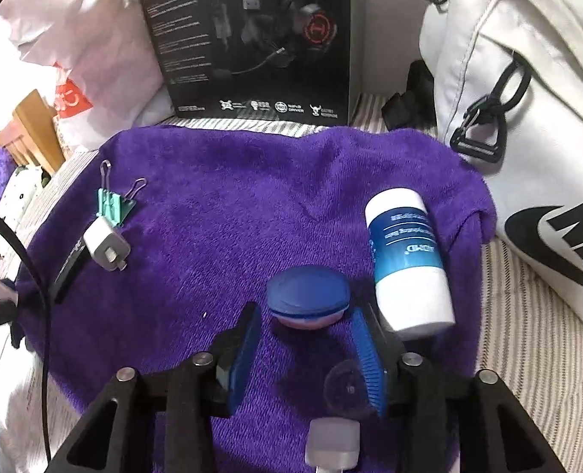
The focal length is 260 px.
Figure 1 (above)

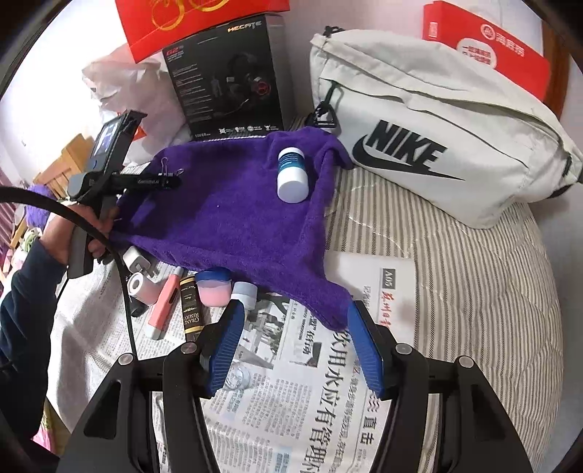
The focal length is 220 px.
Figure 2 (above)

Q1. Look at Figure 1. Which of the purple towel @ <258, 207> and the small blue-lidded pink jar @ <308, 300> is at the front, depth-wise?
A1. small blue-lidded pink jar

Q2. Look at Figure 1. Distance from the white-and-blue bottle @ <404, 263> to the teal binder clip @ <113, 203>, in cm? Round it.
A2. 22

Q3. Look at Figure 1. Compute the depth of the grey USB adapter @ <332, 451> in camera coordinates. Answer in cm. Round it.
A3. 8

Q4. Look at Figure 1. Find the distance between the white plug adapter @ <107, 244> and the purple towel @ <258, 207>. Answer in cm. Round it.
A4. 11

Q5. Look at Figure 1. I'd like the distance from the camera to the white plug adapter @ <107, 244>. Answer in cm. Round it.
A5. 15

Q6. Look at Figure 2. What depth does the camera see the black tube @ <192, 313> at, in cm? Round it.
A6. 20

